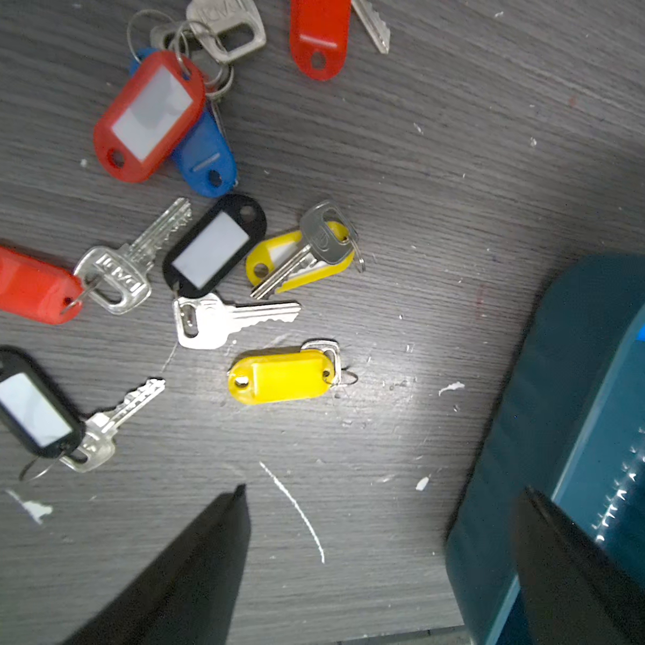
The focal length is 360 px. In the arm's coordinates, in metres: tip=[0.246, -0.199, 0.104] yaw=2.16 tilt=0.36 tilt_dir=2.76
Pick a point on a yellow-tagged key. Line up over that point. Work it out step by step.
Yellow-tagged key: at (279, 377)
Where the gripper would land: (319, 375)
Offset right in the picture ~ -0.018 m
Offset up in the picture ~ 0.001 m
Picture right, in the arm's axes = (cos(yaw), sin(yaw)) = (cos(2.16), sin(2.16)) = (-0.556, 0.831)
Picture up, in the arm's axes = (-sin(yaw), cos(yaw)) = (-0.831, -0.556)
Move = offset right * picture right + offset up * picture up = -0.018 * (-0.556, 0.831) + 0.001 * (-0.831, -0.556) = (0.009, -0.016) m
Goal = tip + move = (0.246, -0.199) + (0.009, -0.016) = (0.255, -0.215) m
Length of the move = sqrt(0.009**2 + (-0.016)**2) = 0.018 m
Lined up already (within 0.02 m)? 0.018 < 0.02, so yes
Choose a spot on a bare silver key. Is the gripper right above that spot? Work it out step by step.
Bare silver key: at (208, 321)
Where the gripper would land: (319, 375)
Offset right in the picture ~ -0.047 m
Offset up in the picture ~ 0.029 m
Picture right, in the arm's axes = (cos(yaw), sin(yaw)) = (cos(2.16), sin(2.16)) = (-0.556, 0.831)
Picture up, in the arm's axes = (-sin(yaw), cos(yaw)) = (-0.831, -0.556)
Move = offset right * picture right + offset up * picture up = -0.047 * (-0.556, 0.831) + 0.029 * (-0.831, -0.556) = (0.002, -0.055) m
Goal = tip + move = (0.246, -0.199) + (0.002, -0.055) = (0.248, -0.254) m
Length of the move = sqrt(0.002**2 + (-0.055)**2) = 0.055 m
Lined up (within 0.02 m)? 0.055 >= 0.02, so no
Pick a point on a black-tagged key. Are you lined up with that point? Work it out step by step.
Black-tagged key: at (14, 388)
Where the gripper would land: (319, 375)
Offset right in the picture ~ -0.121 m
Offset up in the picture ~ 0.008 m, ignoring height (the point only appears below the landing spot because of the viewpoint)
Picture right, in the arm's axes = (cos(yaw), sin(yaw)) = (cos(2.16), sin(2.16)) = (-0.556, 0.831)
Picture up, in the arm's axes = (-sin(yaw), cos(yaw)) = (-0.831, -0.556)
Move = offset right * picture right + offset up * picture up = -0.121 * (-0.556, 0.831) + 0.008 * (-0.831, -0.556) = (0.061, -0.105) m
Goal = tip + move = (0.246, -0.199) + (0.061, -0.105) = (0.307, -0.304) m
Length of the move = sqrt(0.061**2 + (-0.105)**2) = 0.121 m
Lined up (within 0.02 m)? 0.121 >= 0.02, so no
